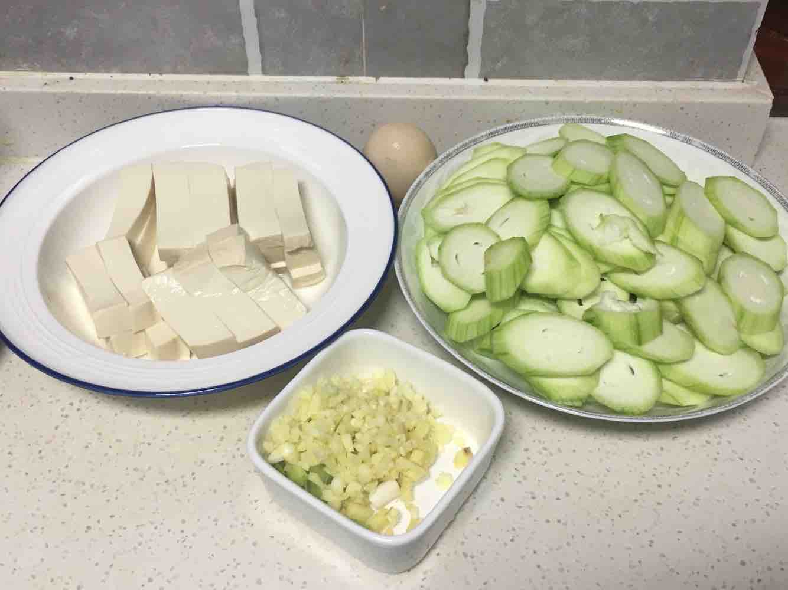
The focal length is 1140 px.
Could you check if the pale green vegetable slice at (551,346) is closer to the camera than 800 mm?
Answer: yes
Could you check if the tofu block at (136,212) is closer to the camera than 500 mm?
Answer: no
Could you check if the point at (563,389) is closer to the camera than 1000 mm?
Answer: yes
